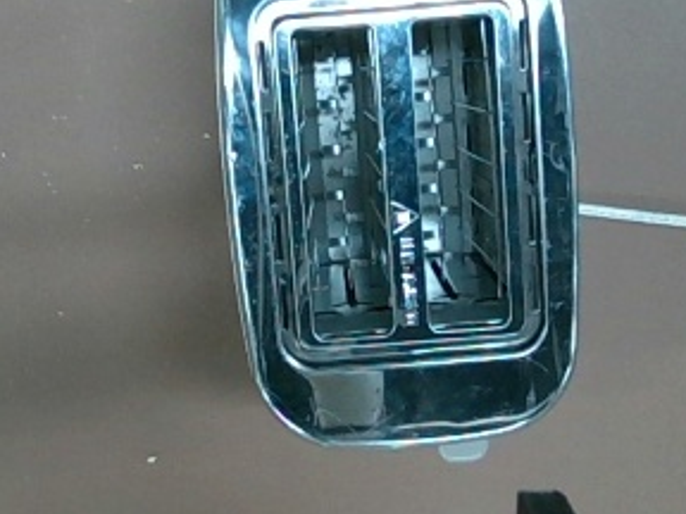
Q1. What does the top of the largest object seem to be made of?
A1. Shiny metal

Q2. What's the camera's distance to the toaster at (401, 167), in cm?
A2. 41.2 centimetres

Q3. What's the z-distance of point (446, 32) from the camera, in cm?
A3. 48.3 centimetres

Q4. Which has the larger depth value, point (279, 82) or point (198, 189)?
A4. Point (198, 189)

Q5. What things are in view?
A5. A two-slot toaster, a pale cord, a few crumbs and a dark object at the bottom edge, on a brown surface.

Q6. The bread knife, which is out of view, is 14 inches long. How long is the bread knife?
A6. 14 inches

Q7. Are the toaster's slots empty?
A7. Yes, both are empty.

